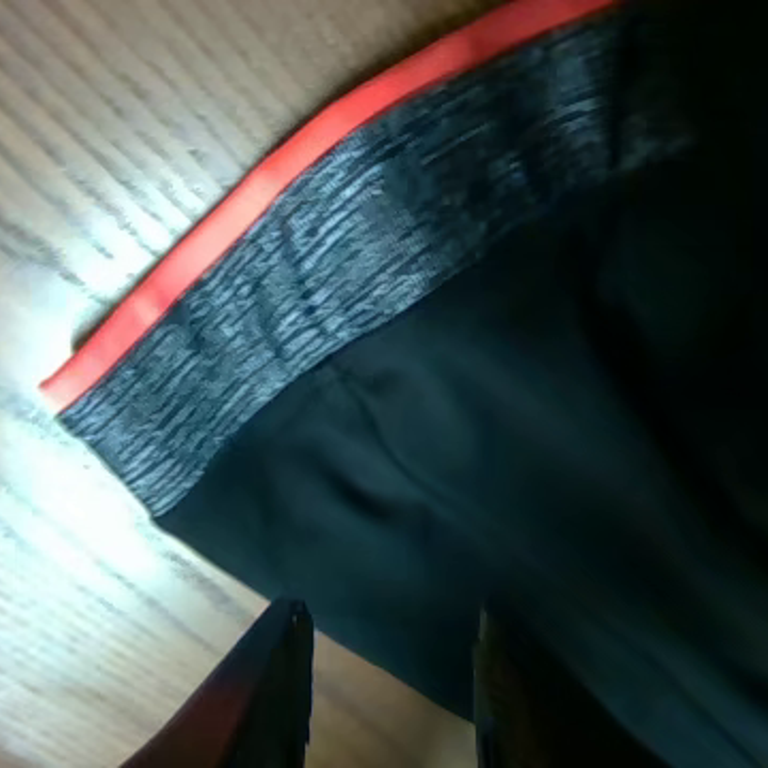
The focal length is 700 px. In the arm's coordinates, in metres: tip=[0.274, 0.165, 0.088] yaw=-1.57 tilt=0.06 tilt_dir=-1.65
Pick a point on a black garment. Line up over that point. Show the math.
Black garment: pixel (675, 427)
Where the gripper would land: (354, 346)
Error right in the image ≈ 0.093 m
Error up in the image ≈ -0.028 m
Image right, in the arm's axes = (cos(yaw), sin(yaw)) = (cos(-1.57), sin(-1.57)) = (0.001, -1.000)
Image up, in the arm's axes = (-sin(yaw), cos(yaw)) = (1.000, 0.001)
Move = error right × image right + error up × image up = 0.093 × (0.001, -1.000) + (-0.028) × (1.000, 0.001) = (-0.028, -0.093) m
Goal = tip + move = (0.274, 0.165) + (-0.028, -0.093) = (0.246, 0.072) m
Length of the move = √((-0.028)² + (-0.093)²) = 0.097 m
Lined up already (within 0.02 m)? 0.097 ≥ 0.02, so no
